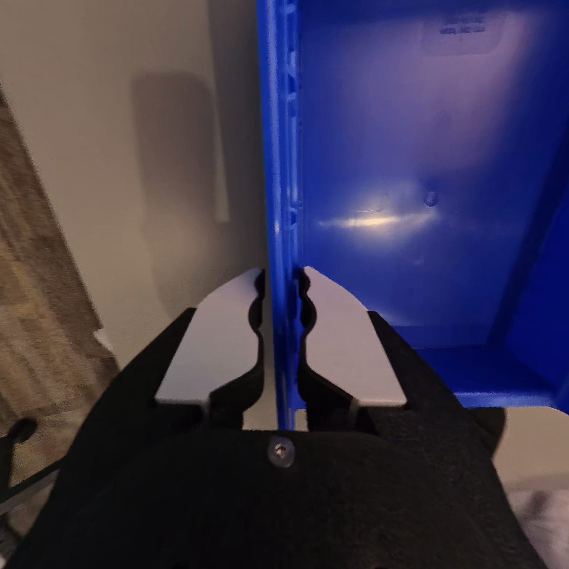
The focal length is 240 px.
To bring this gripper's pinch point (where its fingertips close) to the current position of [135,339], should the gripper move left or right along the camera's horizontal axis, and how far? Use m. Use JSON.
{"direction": "left", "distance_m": 0.137}

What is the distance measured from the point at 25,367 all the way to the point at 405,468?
1771mm

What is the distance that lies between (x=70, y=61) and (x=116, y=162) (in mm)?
56

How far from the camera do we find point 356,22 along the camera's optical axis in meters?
0.134

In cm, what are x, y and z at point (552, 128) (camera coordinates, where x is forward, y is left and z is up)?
(15.2, -17.1, 9.9)

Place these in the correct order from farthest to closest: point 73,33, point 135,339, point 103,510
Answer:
1. point 135,339
2. point 73,33
3. point 103,510

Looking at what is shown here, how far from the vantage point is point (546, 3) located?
0.129m

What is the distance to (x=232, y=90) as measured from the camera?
5.79 inches

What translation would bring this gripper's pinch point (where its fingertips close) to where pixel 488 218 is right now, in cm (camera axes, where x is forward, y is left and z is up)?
(3.0, -15.0, 4.0)

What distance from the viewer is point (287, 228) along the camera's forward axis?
0.348 feet

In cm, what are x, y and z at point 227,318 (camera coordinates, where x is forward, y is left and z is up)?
(9.0, 2.1, -1.3)

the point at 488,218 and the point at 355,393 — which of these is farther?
the point at 488,218

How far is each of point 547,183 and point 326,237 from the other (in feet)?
0.503

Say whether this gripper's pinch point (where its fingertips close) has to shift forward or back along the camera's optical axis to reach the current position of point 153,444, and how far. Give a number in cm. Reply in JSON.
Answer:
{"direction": "back", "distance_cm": 9.1}

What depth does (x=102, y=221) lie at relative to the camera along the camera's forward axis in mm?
180

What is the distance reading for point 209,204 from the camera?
17.4 cm

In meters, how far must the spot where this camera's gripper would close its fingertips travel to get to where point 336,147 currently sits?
0.092

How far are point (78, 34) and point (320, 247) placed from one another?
19.3 centimetres

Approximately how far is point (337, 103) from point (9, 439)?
201.7 centimetres

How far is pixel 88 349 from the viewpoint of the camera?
1128 mm

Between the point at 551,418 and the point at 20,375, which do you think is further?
the point at 20,375

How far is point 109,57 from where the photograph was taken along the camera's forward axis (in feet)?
0.465

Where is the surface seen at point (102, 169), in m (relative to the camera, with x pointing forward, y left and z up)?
(0.166, 0.126, 0.080)

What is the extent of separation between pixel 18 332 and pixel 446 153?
5.432 ft

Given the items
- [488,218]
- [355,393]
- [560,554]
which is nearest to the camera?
[355,393]

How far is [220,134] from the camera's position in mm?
156

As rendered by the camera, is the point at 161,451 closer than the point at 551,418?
Yes
